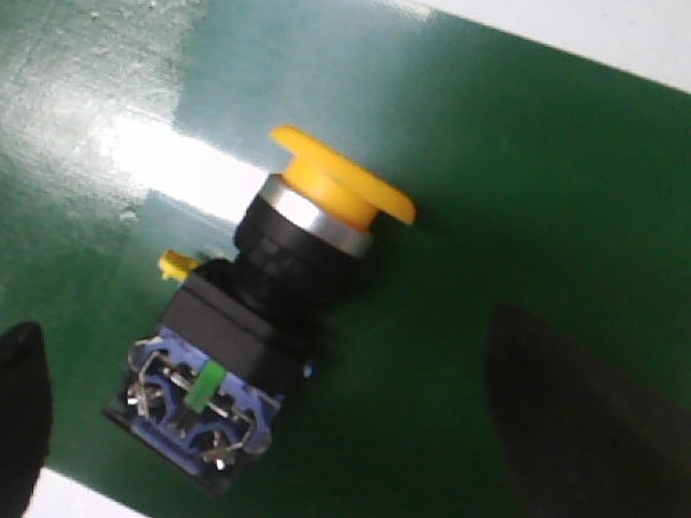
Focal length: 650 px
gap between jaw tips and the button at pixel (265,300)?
Around 1.2 in to the button at pixel (265,300).

